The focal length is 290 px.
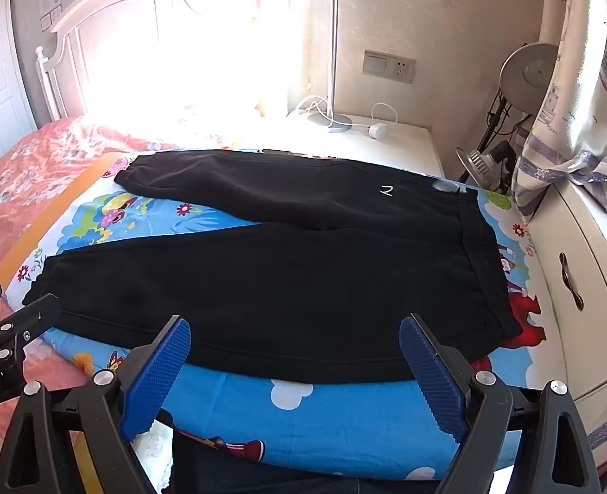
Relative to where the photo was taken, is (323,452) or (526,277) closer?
(323,452)

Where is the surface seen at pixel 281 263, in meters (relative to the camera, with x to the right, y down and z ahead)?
(-0.032, 0.024, 0.411)

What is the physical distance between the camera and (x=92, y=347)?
0.328m

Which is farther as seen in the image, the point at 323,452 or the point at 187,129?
the point at 187,129

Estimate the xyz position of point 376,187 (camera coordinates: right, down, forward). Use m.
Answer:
(0.145, -0.118, 0.550)

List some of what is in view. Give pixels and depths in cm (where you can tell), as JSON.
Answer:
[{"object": "blue cartoon sheet", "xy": [341, 418], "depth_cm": 27.5}, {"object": "white dresser", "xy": [582, 269]}, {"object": "white nightstand", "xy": [388, 139], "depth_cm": 81.6}]

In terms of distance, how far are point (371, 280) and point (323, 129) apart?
0.629 metres

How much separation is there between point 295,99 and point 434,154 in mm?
542

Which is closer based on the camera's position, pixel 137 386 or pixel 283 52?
pixel 137 386

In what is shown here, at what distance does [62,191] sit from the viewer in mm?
643

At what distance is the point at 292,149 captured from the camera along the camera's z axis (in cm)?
76.1

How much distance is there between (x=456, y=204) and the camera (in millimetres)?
506

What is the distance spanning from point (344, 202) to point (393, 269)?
0.169 meters

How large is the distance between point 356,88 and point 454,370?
3.311 feet

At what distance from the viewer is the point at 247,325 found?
1.130 feet

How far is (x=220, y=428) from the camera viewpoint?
0.268m

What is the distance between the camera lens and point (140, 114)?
3.154 ft

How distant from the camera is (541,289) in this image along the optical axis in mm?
404
